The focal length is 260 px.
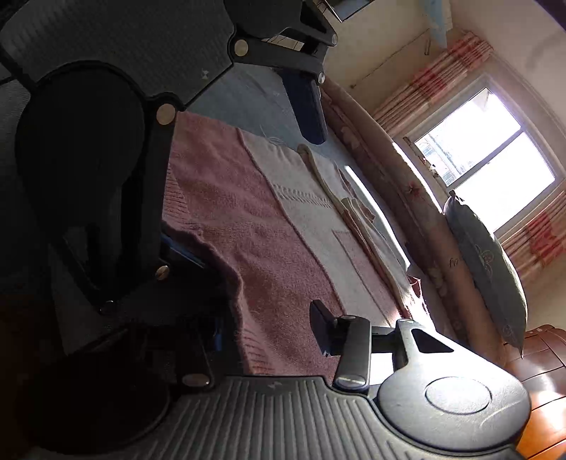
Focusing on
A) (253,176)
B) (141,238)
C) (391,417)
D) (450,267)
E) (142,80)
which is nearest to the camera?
(391,417)

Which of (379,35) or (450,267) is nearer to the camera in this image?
(450,267)

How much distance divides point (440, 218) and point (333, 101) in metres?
0.770

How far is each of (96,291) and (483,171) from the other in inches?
117.54

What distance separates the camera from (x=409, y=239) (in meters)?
0.956

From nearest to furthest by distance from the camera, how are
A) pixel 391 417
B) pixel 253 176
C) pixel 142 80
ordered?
1. pixel 391 417
2. pixel 142 80
3. pixel 253 176

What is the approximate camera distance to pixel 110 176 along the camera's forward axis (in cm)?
7.0

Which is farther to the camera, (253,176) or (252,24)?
(253,176)

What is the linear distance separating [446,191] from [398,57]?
1504mm

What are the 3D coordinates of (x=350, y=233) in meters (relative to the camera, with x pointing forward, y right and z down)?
(0.411, 0.120, -0.017)

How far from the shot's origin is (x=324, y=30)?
0.344 feet

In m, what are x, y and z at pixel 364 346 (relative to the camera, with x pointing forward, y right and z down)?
(0.077, 0.029, 0.033)

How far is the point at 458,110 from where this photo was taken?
6.798 ft

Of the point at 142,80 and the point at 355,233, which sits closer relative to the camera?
the point at 142,80

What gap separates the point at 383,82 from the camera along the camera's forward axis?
2.248m

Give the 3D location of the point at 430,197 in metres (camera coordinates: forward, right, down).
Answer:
(0.922, 0.629, -0.185)

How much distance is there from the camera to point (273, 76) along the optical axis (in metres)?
0.990

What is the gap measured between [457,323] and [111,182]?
44.59 inches

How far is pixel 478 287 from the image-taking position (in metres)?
0.786

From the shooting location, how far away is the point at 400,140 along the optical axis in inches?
94.36

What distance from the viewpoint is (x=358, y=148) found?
1.091 metres

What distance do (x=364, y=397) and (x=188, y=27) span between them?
118mm

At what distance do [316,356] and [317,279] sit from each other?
8.2 centimetres
